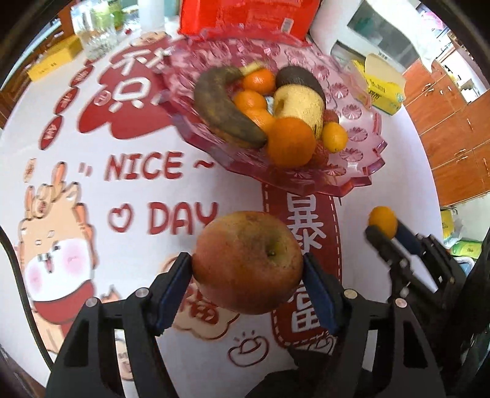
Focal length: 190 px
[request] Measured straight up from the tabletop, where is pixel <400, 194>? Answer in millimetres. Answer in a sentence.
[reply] It's 0mm up.
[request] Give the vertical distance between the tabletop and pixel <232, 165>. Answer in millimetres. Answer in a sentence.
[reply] It's 71mm up.
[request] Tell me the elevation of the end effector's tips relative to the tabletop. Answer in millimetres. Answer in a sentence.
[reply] The drop is 50mm.
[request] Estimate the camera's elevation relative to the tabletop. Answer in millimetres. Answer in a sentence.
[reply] It's 183mm up.
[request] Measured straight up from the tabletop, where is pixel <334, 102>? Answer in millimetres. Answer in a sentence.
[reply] Its height is 30mm.
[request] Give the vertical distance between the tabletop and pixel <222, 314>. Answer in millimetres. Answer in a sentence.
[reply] It's 0mm up.
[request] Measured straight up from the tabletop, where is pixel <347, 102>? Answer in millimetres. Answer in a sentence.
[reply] Its height is 44mm.
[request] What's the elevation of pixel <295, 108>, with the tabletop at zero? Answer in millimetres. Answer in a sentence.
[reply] It's 63mm up.
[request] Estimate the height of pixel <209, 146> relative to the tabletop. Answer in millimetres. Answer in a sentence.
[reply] Its height is 68mm.
